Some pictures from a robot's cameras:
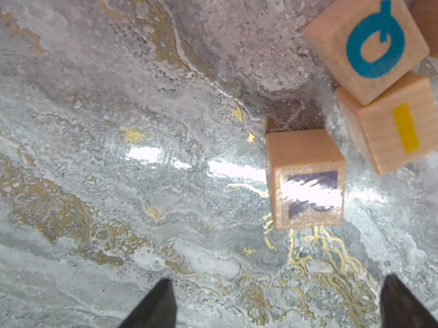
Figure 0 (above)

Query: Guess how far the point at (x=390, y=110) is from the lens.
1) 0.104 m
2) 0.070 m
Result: 1
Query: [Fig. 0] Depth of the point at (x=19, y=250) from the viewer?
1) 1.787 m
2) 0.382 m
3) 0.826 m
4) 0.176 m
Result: 4
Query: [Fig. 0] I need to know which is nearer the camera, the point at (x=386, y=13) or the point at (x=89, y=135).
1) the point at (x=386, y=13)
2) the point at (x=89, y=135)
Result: 1
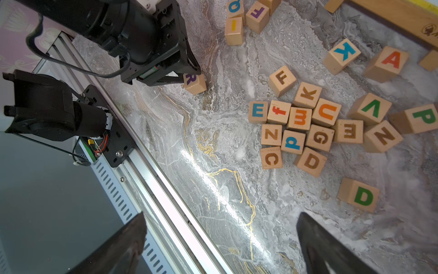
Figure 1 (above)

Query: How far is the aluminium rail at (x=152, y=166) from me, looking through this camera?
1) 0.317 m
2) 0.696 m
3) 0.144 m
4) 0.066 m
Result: 1
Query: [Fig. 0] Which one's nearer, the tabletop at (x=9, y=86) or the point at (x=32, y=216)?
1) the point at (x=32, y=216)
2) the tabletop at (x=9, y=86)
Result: 2
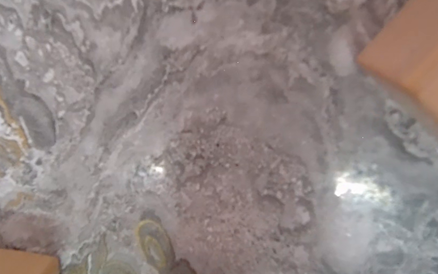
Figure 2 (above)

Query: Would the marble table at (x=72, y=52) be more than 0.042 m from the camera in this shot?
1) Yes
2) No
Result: 1
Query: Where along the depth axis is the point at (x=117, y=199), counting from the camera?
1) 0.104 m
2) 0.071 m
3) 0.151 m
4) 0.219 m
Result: 1
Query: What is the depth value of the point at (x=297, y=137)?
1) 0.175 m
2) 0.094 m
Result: 2
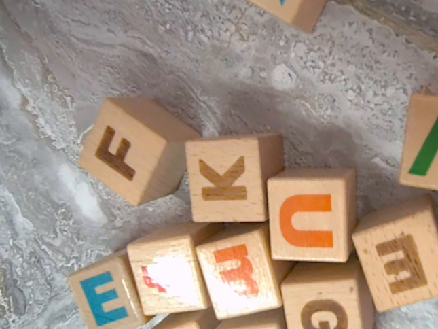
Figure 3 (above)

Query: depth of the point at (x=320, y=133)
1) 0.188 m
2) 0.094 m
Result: 1
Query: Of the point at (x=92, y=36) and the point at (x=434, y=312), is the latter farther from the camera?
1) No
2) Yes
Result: 1
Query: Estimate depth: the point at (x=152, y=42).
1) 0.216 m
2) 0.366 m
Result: 1
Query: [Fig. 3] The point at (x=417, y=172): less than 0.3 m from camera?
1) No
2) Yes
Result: 2
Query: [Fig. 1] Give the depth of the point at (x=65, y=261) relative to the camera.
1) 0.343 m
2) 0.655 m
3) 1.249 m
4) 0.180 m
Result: 1
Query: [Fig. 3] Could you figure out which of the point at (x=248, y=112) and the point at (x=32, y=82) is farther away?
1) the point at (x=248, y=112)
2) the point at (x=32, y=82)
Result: 2
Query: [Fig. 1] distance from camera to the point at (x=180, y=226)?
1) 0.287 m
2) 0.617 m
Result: 1
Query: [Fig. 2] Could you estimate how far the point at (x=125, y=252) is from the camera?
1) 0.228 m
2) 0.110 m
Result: 2
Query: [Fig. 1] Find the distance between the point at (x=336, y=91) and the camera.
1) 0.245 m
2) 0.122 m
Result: 1
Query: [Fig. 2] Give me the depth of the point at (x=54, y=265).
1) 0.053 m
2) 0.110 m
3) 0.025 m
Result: 2
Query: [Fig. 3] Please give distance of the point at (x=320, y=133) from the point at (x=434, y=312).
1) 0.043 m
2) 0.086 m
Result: 2
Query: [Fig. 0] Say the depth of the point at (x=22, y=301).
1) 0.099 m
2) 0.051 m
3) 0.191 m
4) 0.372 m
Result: 3
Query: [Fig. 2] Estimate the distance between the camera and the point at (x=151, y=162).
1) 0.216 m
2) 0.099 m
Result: 2
